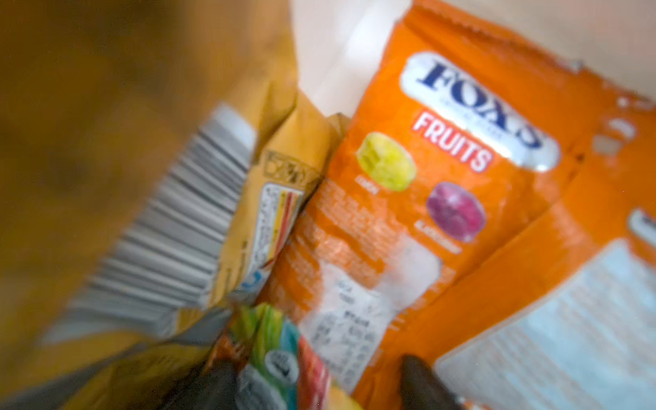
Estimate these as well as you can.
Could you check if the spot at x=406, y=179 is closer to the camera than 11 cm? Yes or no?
Yes
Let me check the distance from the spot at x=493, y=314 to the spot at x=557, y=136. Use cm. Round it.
About 5 cm
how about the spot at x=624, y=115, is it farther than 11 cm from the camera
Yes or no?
No
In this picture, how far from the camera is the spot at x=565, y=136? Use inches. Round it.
About 3 in
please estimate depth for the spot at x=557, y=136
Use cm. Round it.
About 7 cm
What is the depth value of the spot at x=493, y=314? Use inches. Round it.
About 3 in
